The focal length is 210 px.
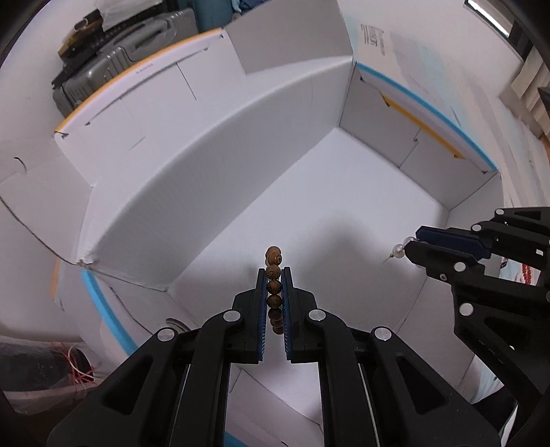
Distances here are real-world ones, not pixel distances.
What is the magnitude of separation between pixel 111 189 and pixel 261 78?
0.985 feet

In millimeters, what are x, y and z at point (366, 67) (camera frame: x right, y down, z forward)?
(113, -191, 184)

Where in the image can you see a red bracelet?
(528, 272)

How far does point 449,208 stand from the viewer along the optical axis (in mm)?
236

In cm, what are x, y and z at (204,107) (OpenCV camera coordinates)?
(-11.4, -19.5, 29.5)

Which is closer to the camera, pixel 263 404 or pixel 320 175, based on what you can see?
pixel 263 404

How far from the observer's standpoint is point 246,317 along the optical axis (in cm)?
8.0

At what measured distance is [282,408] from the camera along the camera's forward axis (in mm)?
144

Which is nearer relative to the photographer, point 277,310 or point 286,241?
point 277,310

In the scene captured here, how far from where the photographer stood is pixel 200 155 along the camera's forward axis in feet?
0.43

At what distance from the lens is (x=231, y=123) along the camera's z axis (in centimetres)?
13.5

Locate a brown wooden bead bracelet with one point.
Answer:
(274, 272)

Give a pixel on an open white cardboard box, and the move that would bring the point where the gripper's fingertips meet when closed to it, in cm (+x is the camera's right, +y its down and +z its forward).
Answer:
(213, 151), offset (-4.2, -8.8, 0.9)

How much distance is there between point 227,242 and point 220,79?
298 millimetres

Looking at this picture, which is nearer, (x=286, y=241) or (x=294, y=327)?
(x=294, y=327)

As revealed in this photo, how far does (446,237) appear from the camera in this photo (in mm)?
106

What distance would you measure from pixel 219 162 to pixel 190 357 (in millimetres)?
132

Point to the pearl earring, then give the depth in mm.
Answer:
(399, 249), 159 mm

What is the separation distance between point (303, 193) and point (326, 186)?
3.1cm

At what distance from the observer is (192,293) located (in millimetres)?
200

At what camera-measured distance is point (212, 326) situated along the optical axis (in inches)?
2.75
